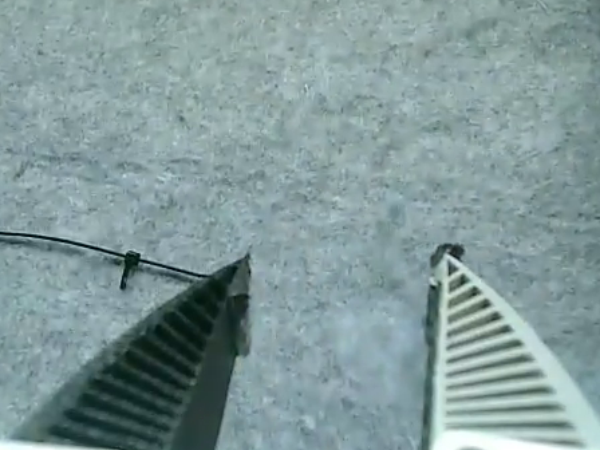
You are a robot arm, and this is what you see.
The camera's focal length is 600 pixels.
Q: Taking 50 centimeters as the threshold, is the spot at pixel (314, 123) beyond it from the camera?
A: No
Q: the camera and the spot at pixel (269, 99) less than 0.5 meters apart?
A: Yes
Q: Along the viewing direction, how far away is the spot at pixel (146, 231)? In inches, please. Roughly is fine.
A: Roughly 9 inches
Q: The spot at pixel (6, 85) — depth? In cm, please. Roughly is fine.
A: Roughly 25 centimeters
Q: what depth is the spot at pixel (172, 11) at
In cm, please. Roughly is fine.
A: Roughly 25 centimeters
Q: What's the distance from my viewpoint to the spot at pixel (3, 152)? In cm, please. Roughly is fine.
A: Roughly 24 centimeters
